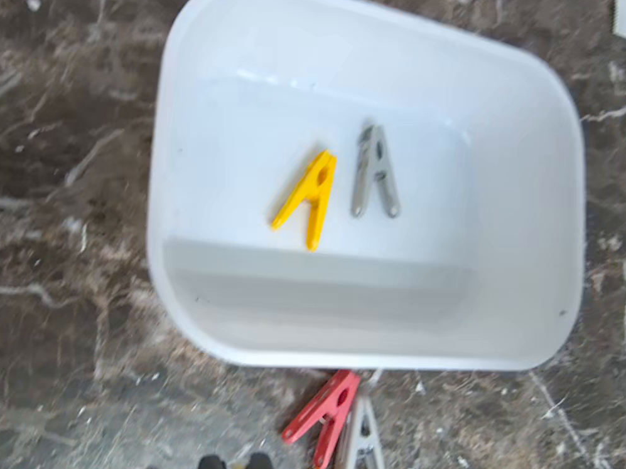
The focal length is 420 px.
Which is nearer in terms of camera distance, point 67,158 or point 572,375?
point 67,158

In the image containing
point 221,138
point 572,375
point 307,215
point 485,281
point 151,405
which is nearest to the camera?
point 151,405

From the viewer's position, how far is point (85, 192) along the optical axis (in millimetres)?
205

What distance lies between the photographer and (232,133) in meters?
0.243

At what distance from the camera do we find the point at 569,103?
277mm

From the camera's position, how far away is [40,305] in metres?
0.191

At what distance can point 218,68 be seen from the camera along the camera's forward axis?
23.7 centimetres

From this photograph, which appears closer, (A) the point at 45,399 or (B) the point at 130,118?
(A) the point at 45,399

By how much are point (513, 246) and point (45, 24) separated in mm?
305

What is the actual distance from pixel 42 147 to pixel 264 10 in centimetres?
12.9

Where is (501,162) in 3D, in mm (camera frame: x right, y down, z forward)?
(120, -44, 311)

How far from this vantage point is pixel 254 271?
244mm

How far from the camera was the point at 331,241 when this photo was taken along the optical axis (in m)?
0.269

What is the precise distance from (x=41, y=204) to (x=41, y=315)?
0.176ft

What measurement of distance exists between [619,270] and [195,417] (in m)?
0.359

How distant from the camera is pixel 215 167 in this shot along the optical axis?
9.32 inches

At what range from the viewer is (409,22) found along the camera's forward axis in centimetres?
22.5

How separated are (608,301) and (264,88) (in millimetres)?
322

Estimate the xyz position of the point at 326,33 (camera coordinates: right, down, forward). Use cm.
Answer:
(0.5, -9.7, 22.6)

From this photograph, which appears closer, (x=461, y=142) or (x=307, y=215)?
(x=307, y=215)

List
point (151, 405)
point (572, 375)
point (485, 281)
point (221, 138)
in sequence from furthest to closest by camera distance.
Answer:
1. point (572, 375)
2. point (485, 281)
3. point (221, 138)
4. point (151, 405)

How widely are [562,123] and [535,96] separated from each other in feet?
0.069

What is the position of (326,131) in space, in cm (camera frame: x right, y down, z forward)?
(0.6, -6.0, 27.2)
